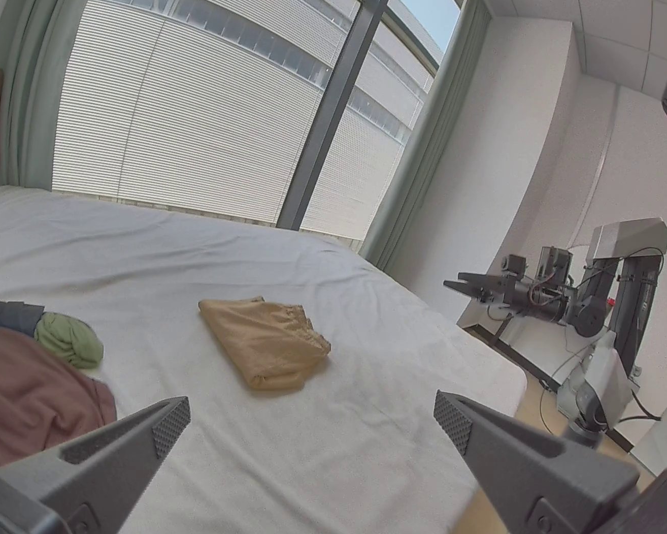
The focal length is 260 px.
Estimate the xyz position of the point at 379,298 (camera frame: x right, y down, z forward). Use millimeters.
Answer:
(205, 137, 1149)

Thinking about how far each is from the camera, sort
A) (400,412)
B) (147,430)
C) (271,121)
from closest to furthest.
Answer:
1. (147,430)
2. (400,412)
3. (271,121)

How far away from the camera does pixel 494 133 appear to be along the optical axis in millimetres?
1820

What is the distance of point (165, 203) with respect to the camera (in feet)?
3.920

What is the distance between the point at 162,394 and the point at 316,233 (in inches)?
62.45

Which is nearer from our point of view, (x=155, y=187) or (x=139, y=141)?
(x=139, y=141)

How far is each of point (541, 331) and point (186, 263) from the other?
3.000 metres

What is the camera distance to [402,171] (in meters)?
1.944

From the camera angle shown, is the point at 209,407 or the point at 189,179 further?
the point at 189,179

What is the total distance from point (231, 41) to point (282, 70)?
33.2 cm

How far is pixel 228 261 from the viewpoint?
0.873m

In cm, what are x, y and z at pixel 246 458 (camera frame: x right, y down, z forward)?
(-12.2, 28.4, 32.3)

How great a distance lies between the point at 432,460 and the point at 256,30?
6.010 ft

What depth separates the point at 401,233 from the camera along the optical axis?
7.210ft

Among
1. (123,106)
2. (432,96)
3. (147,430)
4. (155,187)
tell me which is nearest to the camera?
(147,430)

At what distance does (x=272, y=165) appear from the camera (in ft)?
4.978

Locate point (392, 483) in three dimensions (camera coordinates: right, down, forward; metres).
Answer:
(0.109, 0.368, 0.368)

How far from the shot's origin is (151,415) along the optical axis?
0.066m

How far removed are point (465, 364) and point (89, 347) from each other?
3.455ft

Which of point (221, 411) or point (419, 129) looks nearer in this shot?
point (221, 411)

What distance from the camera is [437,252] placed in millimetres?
2132

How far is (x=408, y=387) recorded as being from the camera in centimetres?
63.3

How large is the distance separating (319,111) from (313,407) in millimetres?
1636
